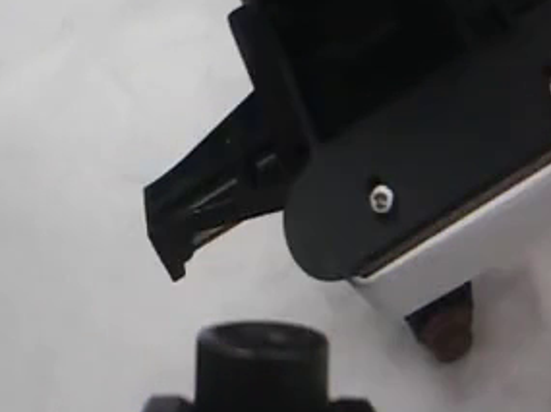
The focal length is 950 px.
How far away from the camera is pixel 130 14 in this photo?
0.440 metres

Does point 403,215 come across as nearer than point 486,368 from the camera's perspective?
Yes

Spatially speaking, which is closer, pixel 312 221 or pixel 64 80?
pixel 312 221

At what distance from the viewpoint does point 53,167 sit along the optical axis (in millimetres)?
414

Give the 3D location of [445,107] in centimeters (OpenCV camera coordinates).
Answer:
(3.6, -2.1, 20.7)

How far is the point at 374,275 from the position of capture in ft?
0.685

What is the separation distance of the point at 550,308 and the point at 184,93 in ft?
0.572

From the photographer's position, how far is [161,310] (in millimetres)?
374

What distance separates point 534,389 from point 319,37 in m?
0.159

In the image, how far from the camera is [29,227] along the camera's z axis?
0.405 metres

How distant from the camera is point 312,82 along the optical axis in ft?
0.767

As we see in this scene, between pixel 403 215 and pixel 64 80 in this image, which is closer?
pixel 403 215

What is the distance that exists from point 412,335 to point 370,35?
0.148 meters

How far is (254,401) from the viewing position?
110 millimetres

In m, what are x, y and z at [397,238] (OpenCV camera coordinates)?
(0.025, 0.007, 0.205)

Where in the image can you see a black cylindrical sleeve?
(258, 347)

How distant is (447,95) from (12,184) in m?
0.256

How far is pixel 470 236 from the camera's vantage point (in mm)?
207
